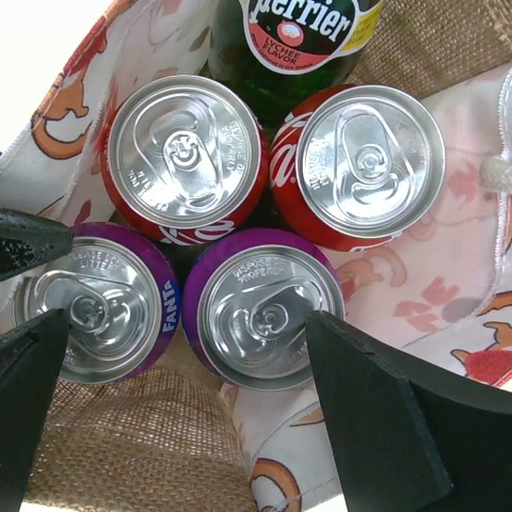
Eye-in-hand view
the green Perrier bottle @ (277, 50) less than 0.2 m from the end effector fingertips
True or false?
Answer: true
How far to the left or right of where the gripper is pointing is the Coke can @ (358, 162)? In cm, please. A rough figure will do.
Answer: Estimate: 6 cm right.
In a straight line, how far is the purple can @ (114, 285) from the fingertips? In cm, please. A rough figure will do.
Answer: About 3 cm straight-line.
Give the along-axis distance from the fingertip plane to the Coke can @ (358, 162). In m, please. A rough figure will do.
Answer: Around 0.04 m forward.
